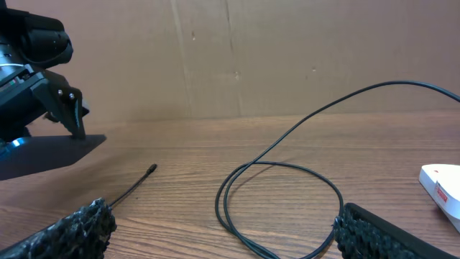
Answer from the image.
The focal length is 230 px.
> If we only count the gripper's forward direction, how far is the white adapter from the fingertips?
(A) 885mm
(B) 183mm
(C) 403mm
(D) 83mm
(B) 183mm
> Which direction and how far sideways to align the fingertips with the white adapter?
(A) right: 280mm
(B) left: 280mm
(A) right: 280mm
